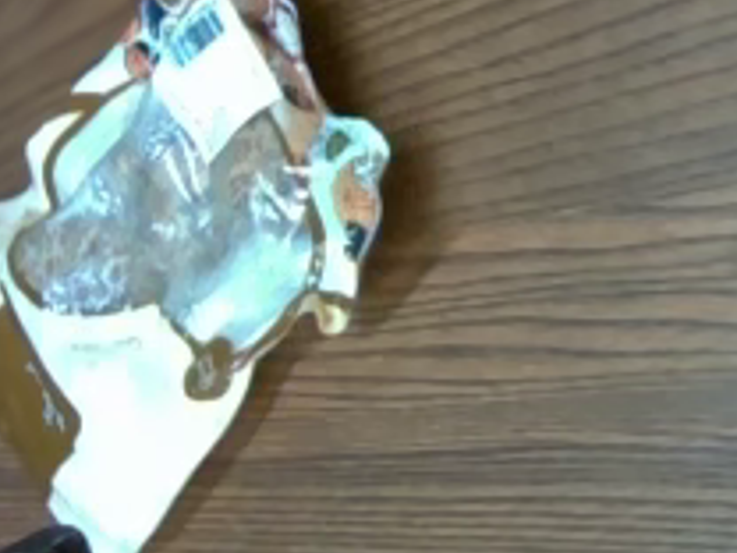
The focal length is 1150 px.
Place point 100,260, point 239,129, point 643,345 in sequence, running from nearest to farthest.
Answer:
point 643,345, point 239,129, point 100,260

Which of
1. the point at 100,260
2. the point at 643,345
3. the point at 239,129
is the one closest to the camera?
the point at 643,345

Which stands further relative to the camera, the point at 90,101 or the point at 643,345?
the point at 90,101

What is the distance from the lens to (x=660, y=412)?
1.141ft

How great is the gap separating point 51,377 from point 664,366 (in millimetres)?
230

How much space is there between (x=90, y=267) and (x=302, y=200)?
3.88 inches

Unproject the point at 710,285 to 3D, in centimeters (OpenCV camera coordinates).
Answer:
(10.3, 0.3, 33.7)

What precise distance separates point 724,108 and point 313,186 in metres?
0.14

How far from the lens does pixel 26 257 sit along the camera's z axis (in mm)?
466

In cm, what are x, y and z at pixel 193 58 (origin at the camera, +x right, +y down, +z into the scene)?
(-5.8, -7.5, 41.6)

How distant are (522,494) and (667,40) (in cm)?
15.3

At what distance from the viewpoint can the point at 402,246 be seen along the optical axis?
405 mm

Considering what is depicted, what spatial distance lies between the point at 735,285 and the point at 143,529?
0.772 feet

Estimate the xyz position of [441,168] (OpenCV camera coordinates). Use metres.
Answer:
(0.025, -0.037, 0.395)

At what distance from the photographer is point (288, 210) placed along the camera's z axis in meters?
0.40

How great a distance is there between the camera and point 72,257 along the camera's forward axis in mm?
456

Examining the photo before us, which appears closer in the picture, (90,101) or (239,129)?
(239,129)

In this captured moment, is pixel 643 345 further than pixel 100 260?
No

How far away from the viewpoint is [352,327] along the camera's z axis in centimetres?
41.7

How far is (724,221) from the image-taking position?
33.4 centimetres

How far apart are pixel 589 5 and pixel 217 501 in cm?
22.7

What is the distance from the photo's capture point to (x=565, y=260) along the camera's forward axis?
0.37 metres

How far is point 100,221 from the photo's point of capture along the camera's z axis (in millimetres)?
449
